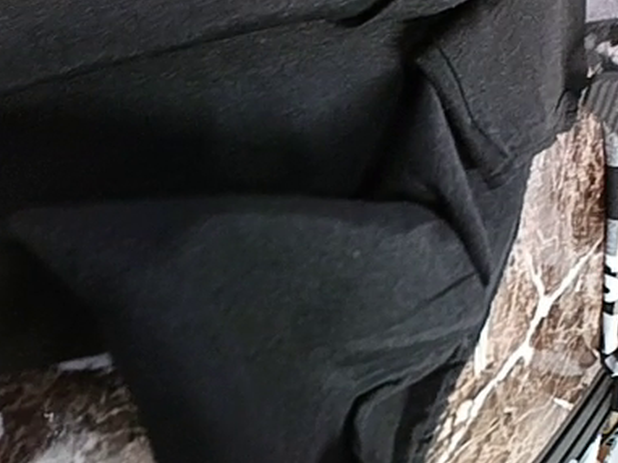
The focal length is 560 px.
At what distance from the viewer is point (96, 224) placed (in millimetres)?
83

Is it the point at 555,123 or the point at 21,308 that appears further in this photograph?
the point at 555,123

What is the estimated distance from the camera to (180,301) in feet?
0.273

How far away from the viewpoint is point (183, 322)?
0.273 ft

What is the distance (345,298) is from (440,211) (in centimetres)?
4.6

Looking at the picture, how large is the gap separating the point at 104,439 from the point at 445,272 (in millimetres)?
90

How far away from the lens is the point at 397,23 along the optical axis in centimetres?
15.5

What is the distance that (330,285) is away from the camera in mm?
103

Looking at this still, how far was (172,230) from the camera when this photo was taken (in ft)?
0.277

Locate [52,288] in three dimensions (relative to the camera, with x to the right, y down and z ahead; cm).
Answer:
(-5.0, 1.0, 9.9)

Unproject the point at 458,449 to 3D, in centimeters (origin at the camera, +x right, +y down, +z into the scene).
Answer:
(7.1, 10.0, 23.9)

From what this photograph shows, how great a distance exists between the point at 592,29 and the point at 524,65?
0.256 feet

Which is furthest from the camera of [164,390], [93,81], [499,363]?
[499,363]

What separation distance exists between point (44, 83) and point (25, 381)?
0.201 ft

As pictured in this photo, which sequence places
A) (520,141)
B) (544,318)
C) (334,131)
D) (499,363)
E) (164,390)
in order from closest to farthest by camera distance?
(164,390) < (334,131) < (520,141) < (499,363) < (544,318)

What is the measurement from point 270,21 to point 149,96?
30mm

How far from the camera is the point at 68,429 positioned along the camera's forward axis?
11.1 cm

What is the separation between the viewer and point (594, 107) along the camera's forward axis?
0.194 meters

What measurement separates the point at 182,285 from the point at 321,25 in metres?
0.086

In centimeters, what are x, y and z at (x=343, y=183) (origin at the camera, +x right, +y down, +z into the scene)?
(1.0, -1.3, 15.3)

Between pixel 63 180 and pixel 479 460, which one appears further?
pixel 479 460

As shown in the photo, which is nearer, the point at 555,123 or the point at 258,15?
the point at 258,15

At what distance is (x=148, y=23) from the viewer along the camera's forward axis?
0.097 meters
